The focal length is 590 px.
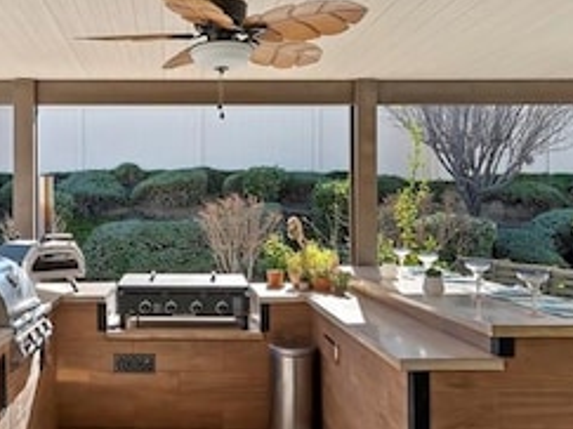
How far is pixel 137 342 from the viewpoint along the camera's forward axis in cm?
403

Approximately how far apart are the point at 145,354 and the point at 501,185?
7.20m

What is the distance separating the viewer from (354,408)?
3.25 meters

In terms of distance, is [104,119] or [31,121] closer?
[31,121]

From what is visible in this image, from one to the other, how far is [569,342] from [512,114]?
7763mm

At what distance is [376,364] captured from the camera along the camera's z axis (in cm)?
292

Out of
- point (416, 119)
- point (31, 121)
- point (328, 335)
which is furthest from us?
point (416, 119)

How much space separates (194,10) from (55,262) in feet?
7.18

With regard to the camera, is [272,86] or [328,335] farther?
[272,86]

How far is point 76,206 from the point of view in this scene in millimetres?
8584

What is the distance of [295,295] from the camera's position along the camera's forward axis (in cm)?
426

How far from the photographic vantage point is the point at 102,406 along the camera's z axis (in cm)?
397

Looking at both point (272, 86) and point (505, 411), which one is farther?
point (272, 86)

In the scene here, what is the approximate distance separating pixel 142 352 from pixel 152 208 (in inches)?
197

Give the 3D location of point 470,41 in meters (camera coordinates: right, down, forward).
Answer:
(1.23, -1.22, 4.68)

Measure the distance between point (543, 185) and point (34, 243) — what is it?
8364mm

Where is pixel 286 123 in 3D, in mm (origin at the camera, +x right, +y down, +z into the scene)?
(-115, -1366, 9401)

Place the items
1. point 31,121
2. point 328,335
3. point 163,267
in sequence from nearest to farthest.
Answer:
point 328,335 < point 31,121 < point 163,267

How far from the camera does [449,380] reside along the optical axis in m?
2.44

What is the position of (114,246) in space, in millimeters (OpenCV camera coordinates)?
(-2525, 466, 8195)

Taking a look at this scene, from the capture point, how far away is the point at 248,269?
7.08 metres

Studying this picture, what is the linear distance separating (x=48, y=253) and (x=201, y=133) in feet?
17.5

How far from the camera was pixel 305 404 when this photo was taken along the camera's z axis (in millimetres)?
3892
